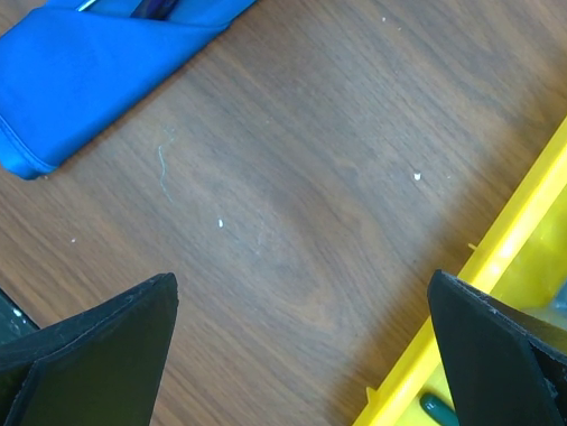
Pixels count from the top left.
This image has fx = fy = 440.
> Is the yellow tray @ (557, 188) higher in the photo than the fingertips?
Yes.
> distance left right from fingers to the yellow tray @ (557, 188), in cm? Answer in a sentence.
To line the gripper up with the yellow tray, it needs to move 13.6 centimeters to the right.
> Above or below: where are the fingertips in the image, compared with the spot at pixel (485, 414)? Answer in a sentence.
The fingertips appear above the spot at pixel (485, 414) in the image.
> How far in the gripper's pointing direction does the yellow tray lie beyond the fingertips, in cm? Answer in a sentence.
The along-axis distance from the fingertips to the yellow tray works out to 8.5 centimeters.
